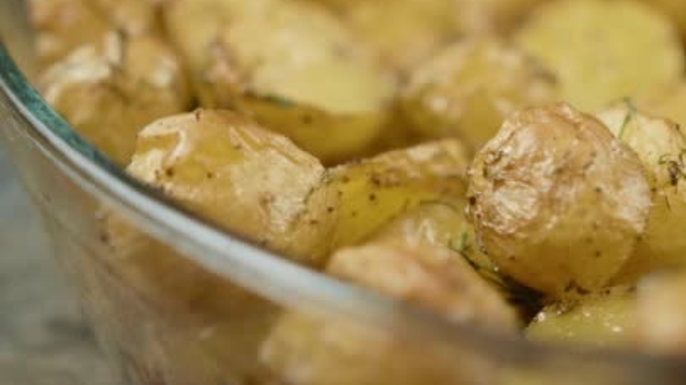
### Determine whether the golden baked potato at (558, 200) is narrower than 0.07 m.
yes

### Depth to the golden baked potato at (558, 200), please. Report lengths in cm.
37.4 cm

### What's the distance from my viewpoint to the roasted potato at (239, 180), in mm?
382 mm

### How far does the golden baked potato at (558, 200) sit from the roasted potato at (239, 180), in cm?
6.4 cm

